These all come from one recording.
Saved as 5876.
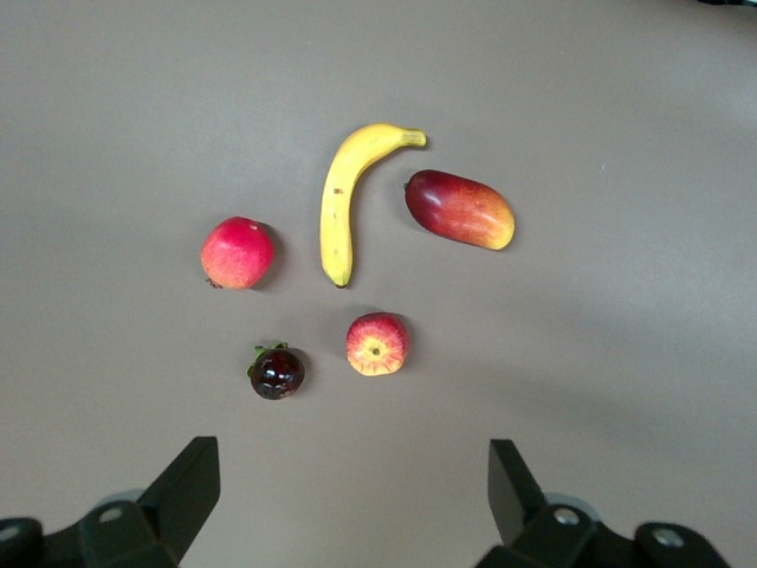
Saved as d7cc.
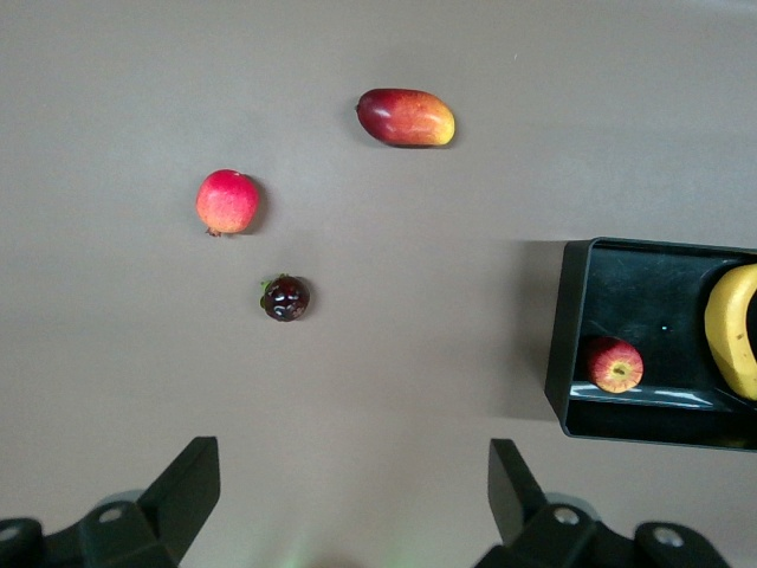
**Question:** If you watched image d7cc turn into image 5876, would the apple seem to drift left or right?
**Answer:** left

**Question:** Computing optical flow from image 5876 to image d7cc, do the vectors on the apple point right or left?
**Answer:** right

